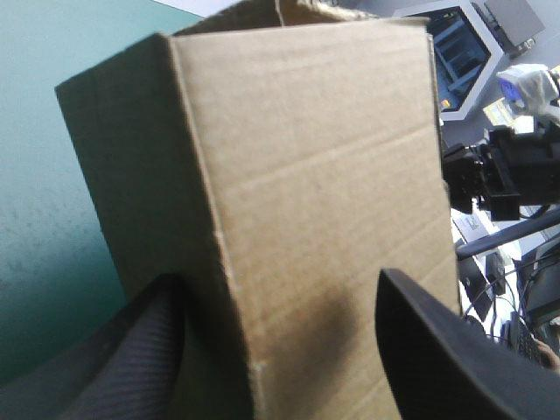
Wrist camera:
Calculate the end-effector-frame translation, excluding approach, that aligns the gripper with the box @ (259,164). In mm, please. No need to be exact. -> 6 mm left, then 40 mm up
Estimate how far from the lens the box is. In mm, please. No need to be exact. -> 106 mm
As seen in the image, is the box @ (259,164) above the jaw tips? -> yes
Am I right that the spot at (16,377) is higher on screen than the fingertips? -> no
